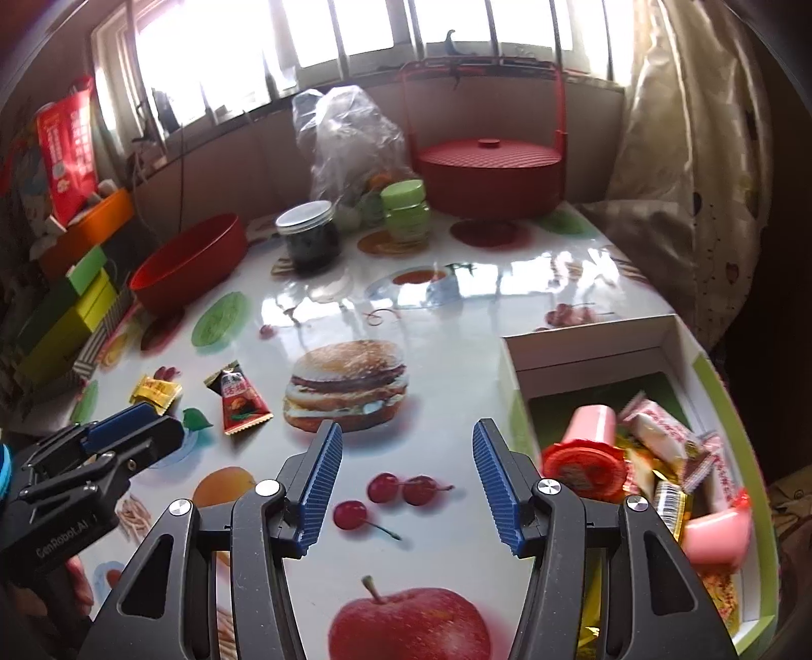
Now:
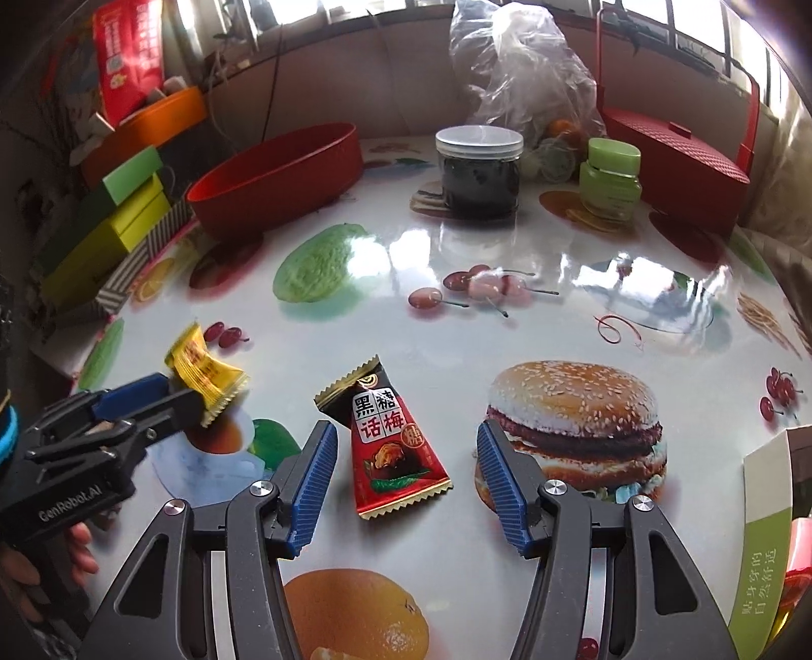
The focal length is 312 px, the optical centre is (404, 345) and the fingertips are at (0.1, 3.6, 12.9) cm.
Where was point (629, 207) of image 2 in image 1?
[421, 228]
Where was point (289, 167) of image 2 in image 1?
[198, 255]
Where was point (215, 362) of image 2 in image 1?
[163, 383]
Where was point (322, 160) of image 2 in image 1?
[217, 246]
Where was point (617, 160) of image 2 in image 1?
[400, 198]
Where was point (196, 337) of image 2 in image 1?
[149, 375]
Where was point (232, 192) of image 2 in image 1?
[162, 279]
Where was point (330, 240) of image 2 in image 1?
[223, 305]
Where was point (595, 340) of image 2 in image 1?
[363, 327]
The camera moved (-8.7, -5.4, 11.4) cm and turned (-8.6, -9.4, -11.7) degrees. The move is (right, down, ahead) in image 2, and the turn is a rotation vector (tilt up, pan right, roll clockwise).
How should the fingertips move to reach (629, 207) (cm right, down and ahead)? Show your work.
Same point in image 1: (421, 228)
Lens distortion: too large to triangulate
Estimated depth ≈ 19.6 cm
Right of the camera ≈ 19.1 cm
Down from the camera ≈ -11.8 cm
From the fingertips = (right, down, depth) − fingertips = (19.1, -11.8, 19.6) − (0.1, 3.6, 12.9) = (19.0, -15.4, 6.7) cm
Would the fingertips close on that exact spot? no
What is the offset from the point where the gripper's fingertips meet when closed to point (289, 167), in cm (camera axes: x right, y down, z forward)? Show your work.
Same point in image 1: (198, 255)
Lens distortion: too large to triangulate
Estimated depth ≈ 23.1 cm
Right of the camera ≈ -10.2 cm
Down from the camera ≈ -15.8 cm
From the fingertips = (right, down, depth) − fingertips = (-10.2, -15.8, 23.1) − (0.1, 3.6, 12.9) = (-10.3, -19.4, 10.2) cm
Would the fingertips close on that exact spot? no
